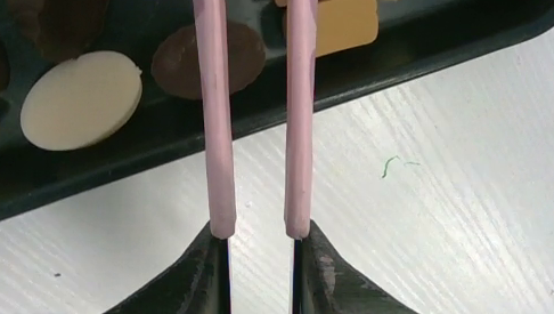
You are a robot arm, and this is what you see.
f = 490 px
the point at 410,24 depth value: 190 mm
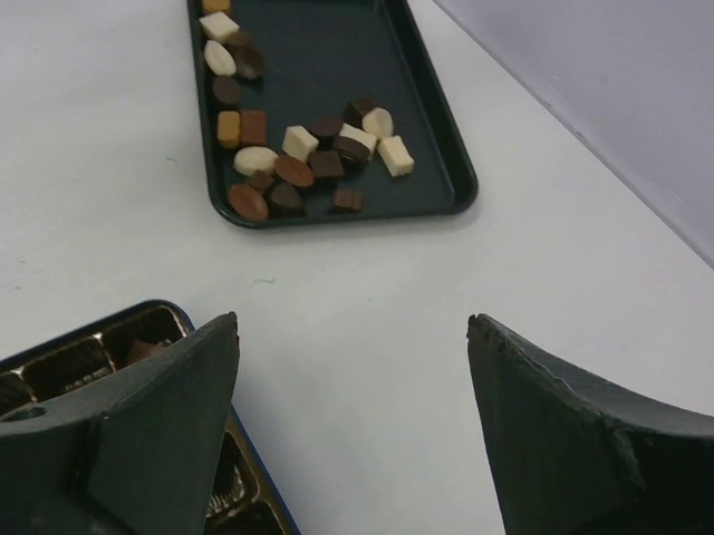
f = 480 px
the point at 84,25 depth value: 454 mm
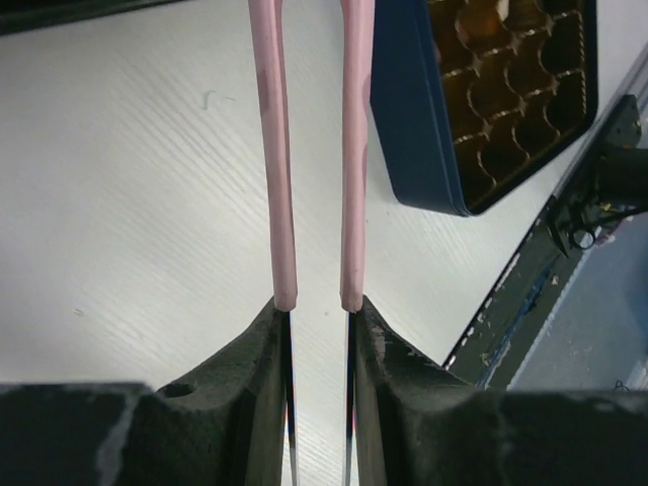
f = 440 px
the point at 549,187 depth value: 449 mm
